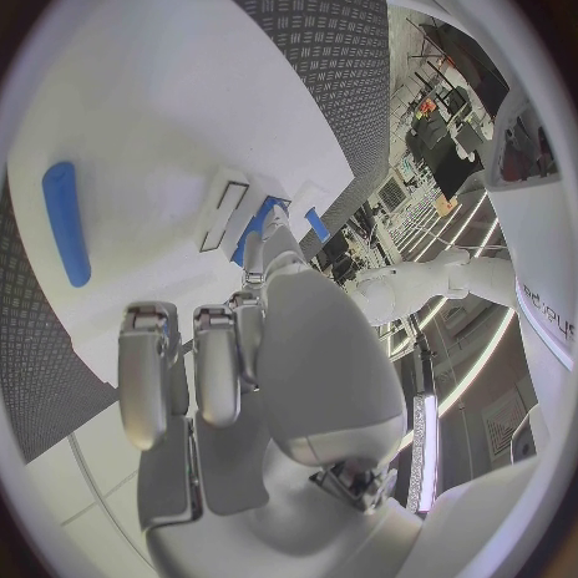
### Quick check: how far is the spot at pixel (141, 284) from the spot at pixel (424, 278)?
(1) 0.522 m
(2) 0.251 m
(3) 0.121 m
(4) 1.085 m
1

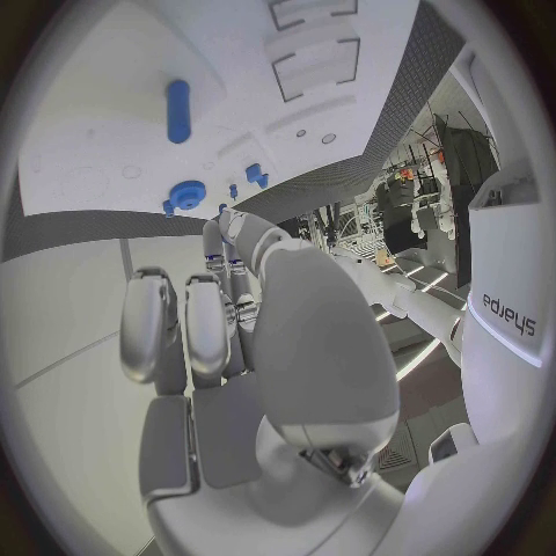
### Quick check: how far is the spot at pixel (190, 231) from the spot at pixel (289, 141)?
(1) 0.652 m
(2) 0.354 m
2

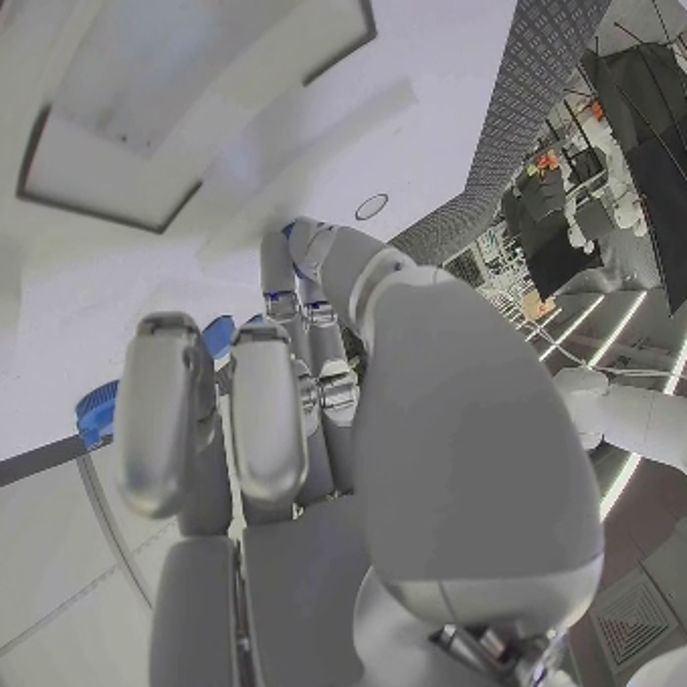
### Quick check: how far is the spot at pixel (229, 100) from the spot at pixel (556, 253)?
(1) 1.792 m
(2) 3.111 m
2

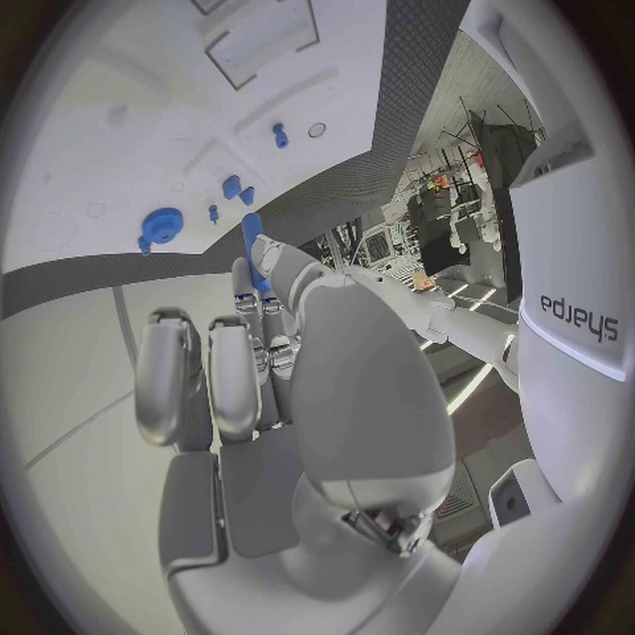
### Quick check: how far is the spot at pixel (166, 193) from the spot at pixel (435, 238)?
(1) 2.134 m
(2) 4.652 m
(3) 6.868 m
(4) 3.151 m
4

